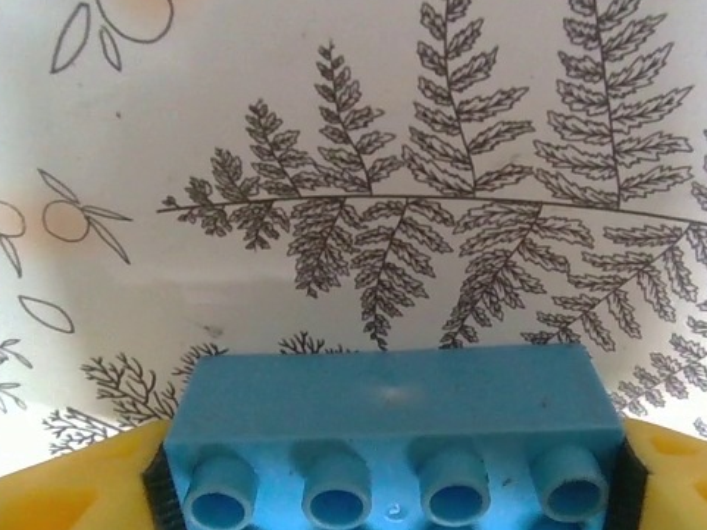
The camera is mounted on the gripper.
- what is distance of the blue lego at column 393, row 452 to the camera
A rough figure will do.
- 0.08 metres.
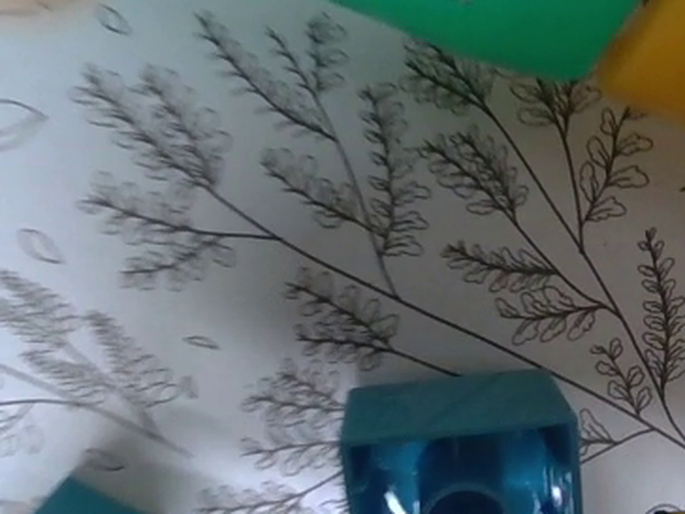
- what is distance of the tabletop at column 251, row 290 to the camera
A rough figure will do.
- 0.12 metres.
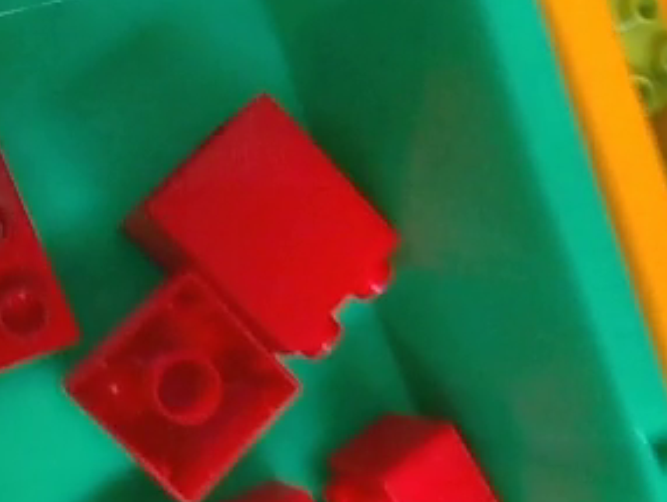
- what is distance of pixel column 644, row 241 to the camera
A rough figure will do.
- 0.14 metres.
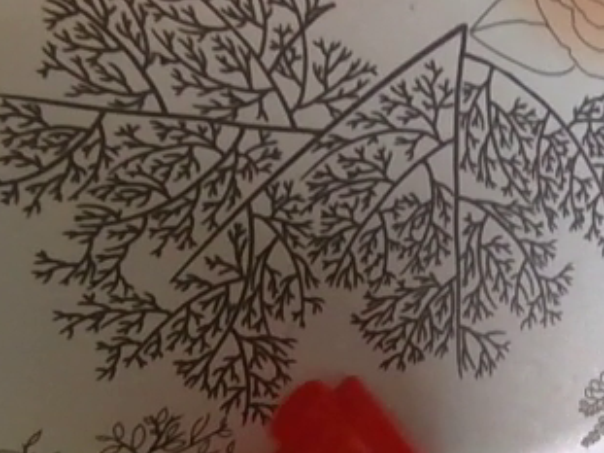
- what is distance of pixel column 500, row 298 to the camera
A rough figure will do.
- 0.11 metres.
